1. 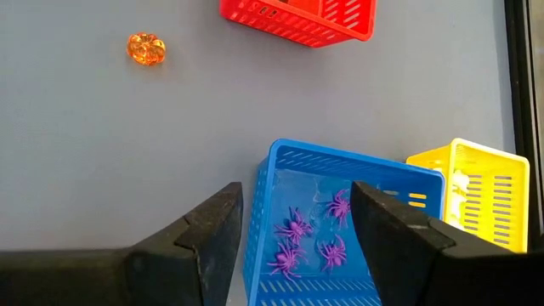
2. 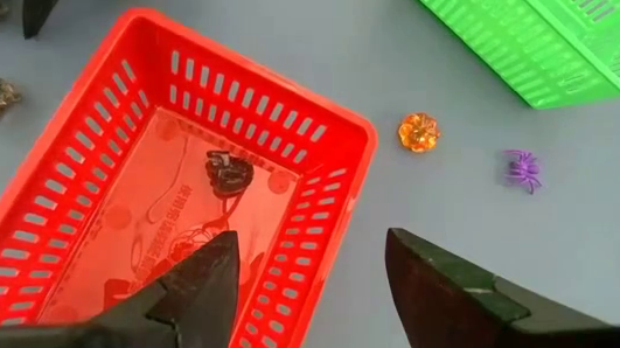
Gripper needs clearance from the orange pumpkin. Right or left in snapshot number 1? right
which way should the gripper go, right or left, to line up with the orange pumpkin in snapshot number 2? right
